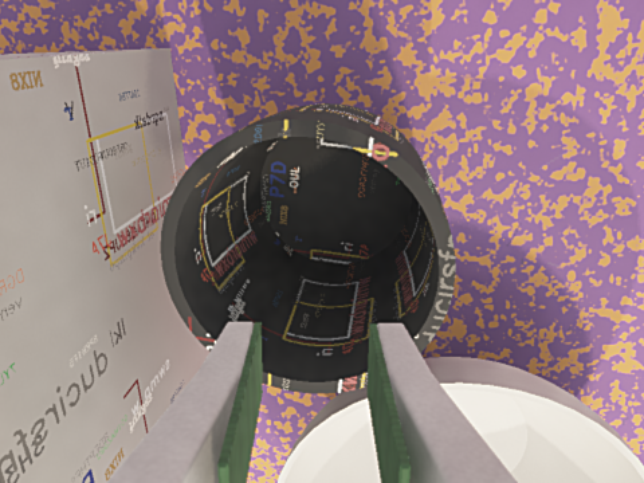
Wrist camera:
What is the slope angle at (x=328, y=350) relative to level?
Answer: 89°
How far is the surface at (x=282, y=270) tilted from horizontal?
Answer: 83°
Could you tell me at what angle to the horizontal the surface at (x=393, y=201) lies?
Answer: 0°
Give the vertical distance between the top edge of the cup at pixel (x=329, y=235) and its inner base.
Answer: 0.074 metres
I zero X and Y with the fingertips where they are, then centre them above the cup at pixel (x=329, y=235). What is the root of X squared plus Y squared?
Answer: 0.010 metres
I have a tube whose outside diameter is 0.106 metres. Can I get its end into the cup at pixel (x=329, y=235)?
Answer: no
